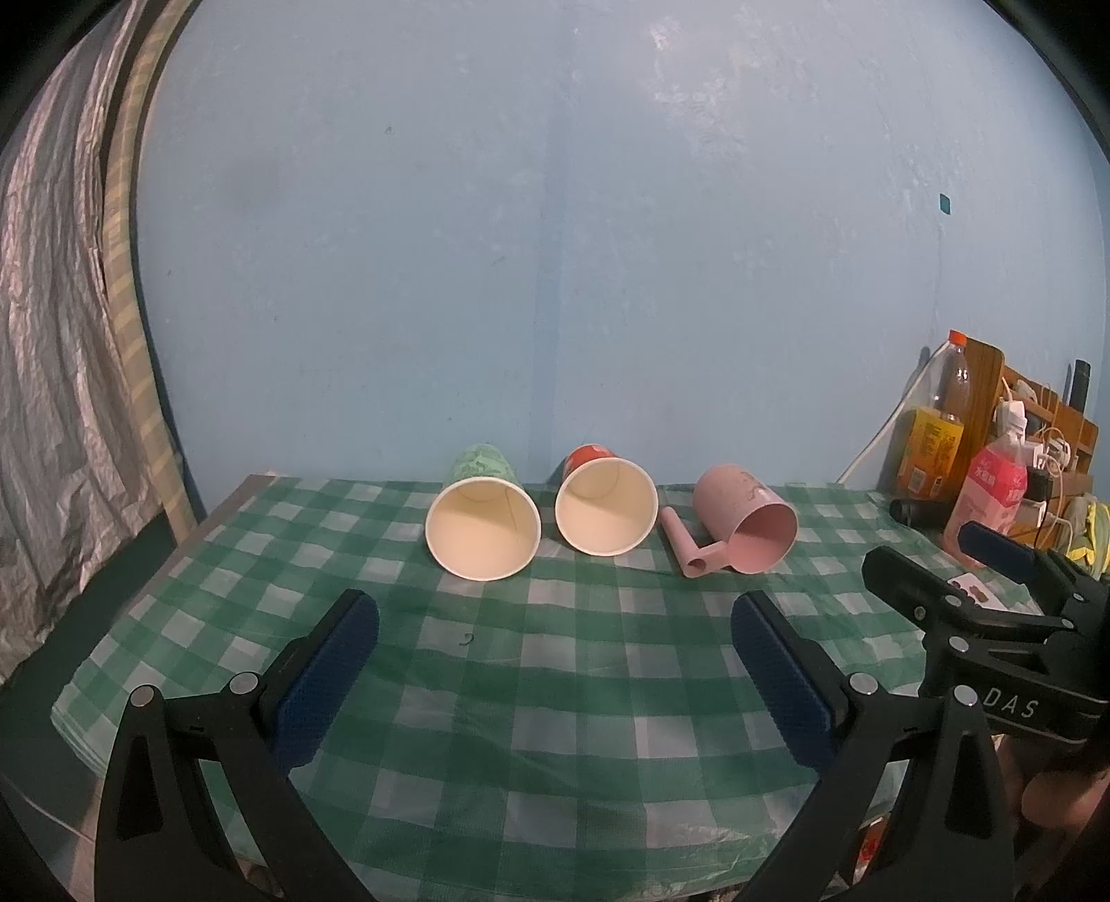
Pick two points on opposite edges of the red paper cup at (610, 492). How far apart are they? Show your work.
Physical span ≈ 9.0 cm
Edge pixels: (589, 555), (622, 458)
Span in pixels = sqrt((622 - 589)^2 + (555 - 458)^2) = 102 px
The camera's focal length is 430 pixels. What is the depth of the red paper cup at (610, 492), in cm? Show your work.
Depth = focal length * physical span / span in pixels = 430 * 9.0 / 102 = 37.9 cm
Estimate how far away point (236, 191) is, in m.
0.305
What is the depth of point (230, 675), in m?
0.197
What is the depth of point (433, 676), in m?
0.234
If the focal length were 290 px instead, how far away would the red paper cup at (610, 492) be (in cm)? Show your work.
Depth = focal length * physical span / span in pixels = 290 * 9.0 / 102 = 25.6 cm
